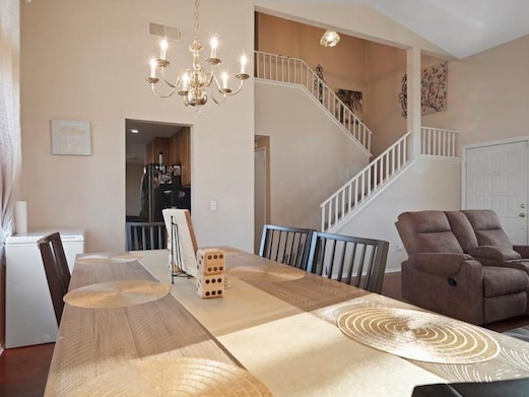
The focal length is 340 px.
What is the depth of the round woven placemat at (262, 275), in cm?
173.5
